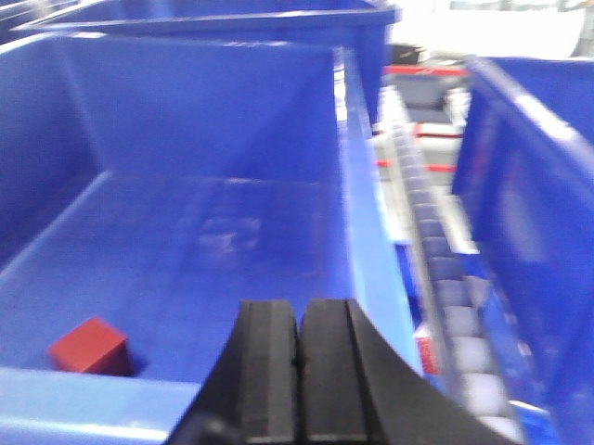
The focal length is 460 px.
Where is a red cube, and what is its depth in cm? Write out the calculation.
Location: (94, 348)
Edges: (56, 342), (126, 347)
Size in the image = √((126 − 56)² + (347 − 342)²) = 70 px
Actual size ≈ 4.6 cm
Distance = focal length × actual size ÷ size in the image = 460 × 4.6 ÷ 70 = 30.2 cm
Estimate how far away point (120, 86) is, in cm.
54.4
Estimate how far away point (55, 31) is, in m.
0.530
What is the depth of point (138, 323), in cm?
37.5
